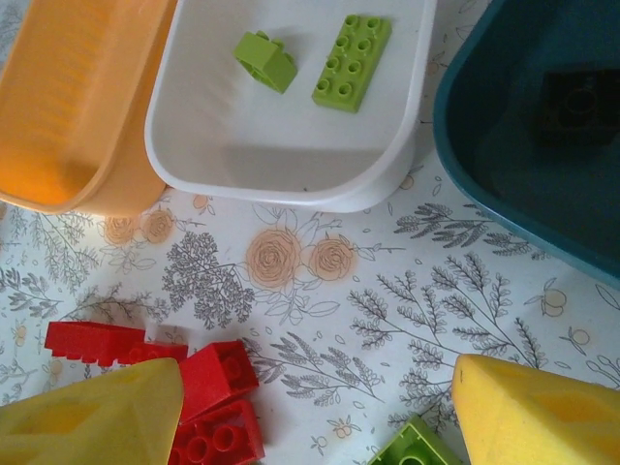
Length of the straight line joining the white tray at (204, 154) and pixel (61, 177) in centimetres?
17.4 cm
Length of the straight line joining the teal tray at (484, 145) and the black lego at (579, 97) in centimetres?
4.7 cm
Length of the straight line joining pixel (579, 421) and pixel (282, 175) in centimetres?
21.8 cm
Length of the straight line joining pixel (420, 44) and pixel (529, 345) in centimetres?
15.4 cm
